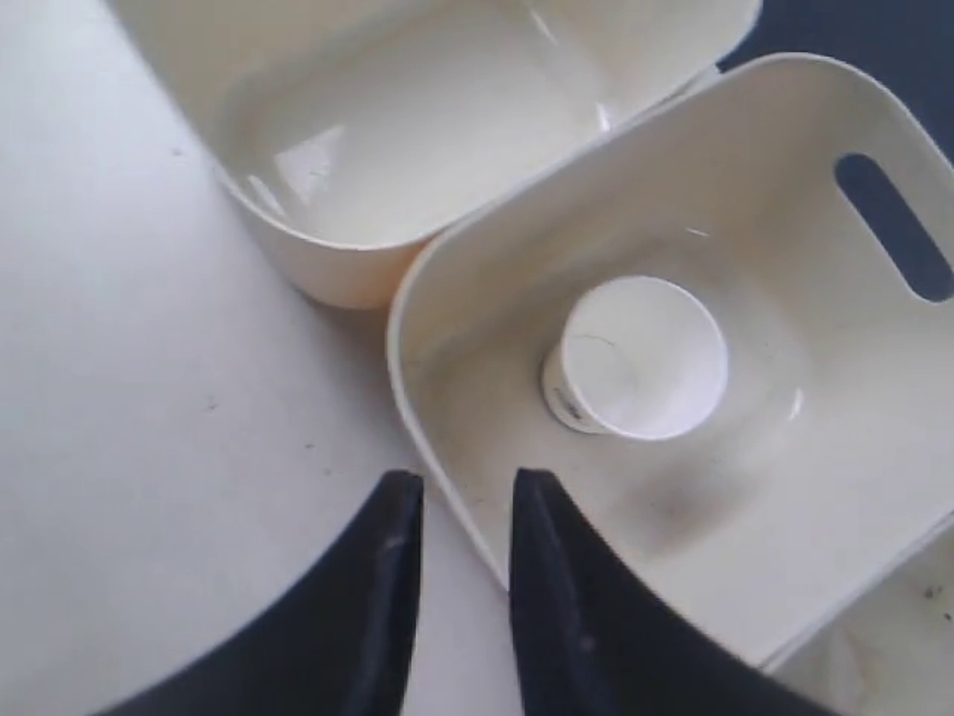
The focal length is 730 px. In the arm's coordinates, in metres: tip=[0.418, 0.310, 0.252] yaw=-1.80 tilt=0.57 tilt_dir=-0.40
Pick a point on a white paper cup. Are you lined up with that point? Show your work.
White paper cup: at (653, 357)
Where the gripper would land: (407, 489)
Offset right in the picture ≈ 0.109 m
Offset up in the picture ≈ 0.062 m
Picture right, in the arm's axes = (cos(yaw), sin(yaw)) = (cos(-1.80), sin(-1.80)) = (-0.227, -0.974)
Picture up, in the arm's axes = (-sin(yaw), cos(yaw)) = (0.974, -0.227)
Move = offset right · picture right + offset up · picture up = 0.109 · (-0.227, -0.974) + 0.062 · (0.974, -0.227) = (0.036, -0.120) m
Target = tip + move = (0.418, 0.310) + (0.036, -0.120) = (0.454, 0.190) m
Length of the move = √(0.036² + (-0.120)²) = 0.125 m
Lined up (within 0.02 m)? 0.125 ≥ 0.02, so no
